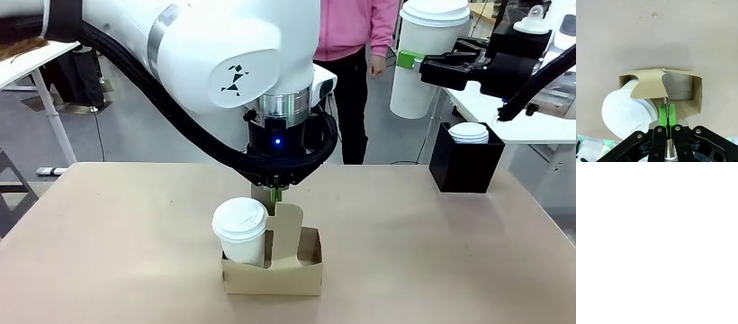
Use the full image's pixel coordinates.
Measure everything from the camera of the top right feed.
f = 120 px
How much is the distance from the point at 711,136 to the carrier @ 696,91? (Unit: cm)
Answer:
24.1 cm
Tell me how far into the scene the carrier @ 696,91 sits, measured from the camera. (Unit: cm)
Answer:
32.1 cm
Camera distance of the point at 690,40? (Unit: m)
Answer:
0.307 m
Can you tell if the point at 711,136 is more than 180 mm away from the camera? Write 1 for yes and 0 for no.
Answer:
0
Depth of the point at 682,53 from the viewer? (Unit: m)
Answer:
0.316 m
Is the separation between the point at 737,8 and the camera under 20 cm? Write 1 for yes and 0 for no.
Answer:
0
